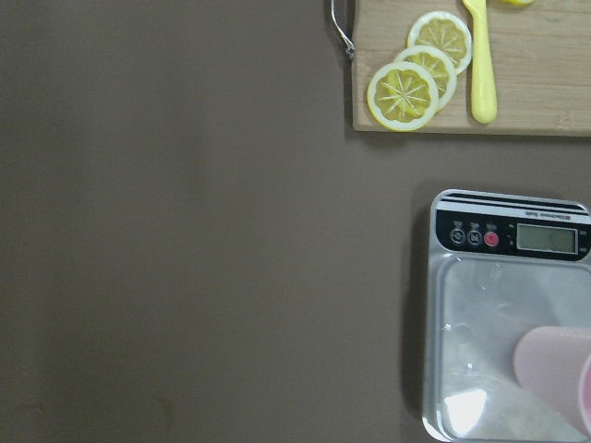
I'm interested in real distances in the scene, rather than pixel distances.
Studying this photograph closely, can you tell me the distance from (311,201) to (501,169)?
17.5 centimetres

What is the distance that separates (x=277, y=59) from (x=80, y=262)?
23.9 centimetres

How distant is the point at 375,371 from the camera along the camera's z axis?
365mm

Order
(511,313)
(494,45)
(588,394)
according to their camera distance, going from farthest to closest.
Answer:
(494,45) > (511,313) > (588,394)

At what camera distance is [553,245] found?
36.3cm

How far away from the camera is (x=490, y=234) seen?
35.8 cm

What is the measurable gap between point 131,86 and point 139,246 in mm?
136

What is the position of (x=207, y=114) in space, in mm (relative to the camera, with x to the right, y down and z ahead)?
(-76, -93, 368)

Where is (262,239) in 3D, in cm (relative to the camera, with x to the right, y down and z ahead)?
(-2.8, 1.3, 36.5)

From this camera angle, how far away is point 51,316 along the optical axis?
0.347 meters

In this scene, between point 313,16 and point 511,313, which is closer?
point 511,313

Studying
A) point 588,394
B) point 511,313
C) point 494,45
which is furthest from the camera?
point 494,45

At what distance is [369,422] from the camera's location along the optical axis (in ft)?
1.189

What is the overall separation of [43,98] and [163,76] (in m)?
0.100

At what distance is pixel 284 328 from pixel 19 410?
8.71 inches

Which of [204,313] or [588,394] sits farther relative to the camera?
[204,313]

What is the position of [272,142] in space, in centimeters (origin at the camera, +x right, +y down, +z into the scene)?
(-2.0, -7.0, 37.1)

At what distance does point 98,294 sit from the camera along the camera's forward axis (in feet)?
1.153

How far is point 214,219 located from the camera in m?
0.363

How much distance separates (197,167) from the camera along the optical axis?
1.195 ft

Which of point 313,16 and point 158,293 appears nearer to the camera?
point 158,293

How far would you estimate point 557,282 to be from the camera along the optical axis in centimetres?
34.5

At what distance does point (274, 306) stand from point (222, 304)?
4.4cm
